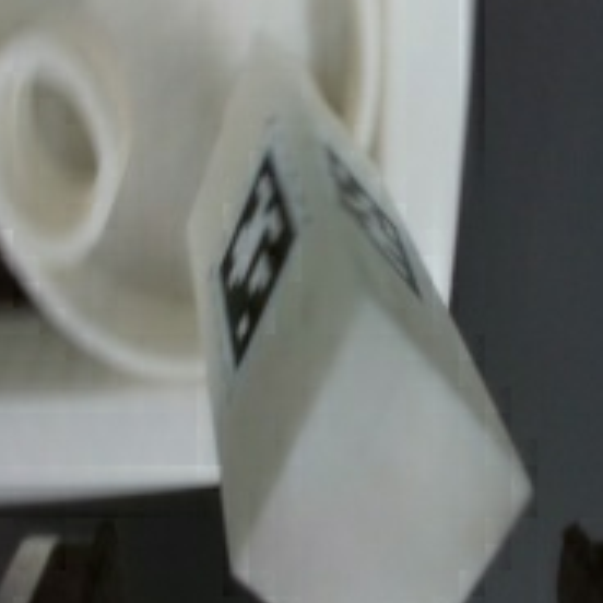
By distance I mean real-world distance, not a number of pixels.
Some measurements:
distance from the spot at pixel column 194, row 50 to the spot at pixel column 509, row 244: 112 mm
distance from the spot at pixel column 227, row 93 to the spot at pixel column 126, row 165: 32 mm
distance from the spot at pixel column 234, row 581 to the spot at pixel column 496, row 371: 111 mm
viewer distance to the spot at pixel column 194, row 50: 146 mm
the spot at pixel column 227, row 93 observed depth: 150 mm
larger camera distance the spot at pixel column 509, row 244 or the spot at pixel column 126, row 165: the spot at pixel column 509, row 244
camera-to-spot at pixel column 509, row 57 distance: 163 mm
